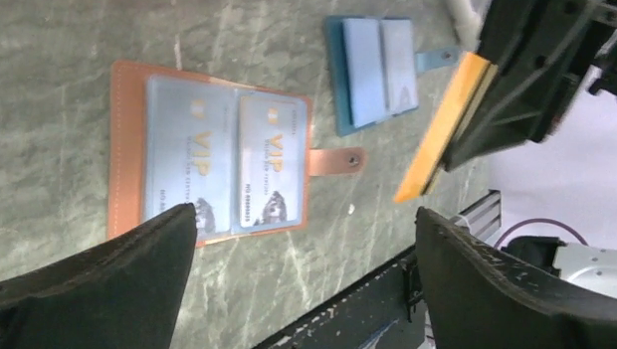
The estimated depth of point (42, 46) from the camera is 19.9 centimeters.
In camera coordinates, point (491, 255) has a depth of 9.8 centimeters.
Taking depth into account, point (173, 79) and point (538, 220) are 71.9 centimeters apart.
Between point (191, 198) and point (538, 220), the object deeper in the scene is point (538, 220).
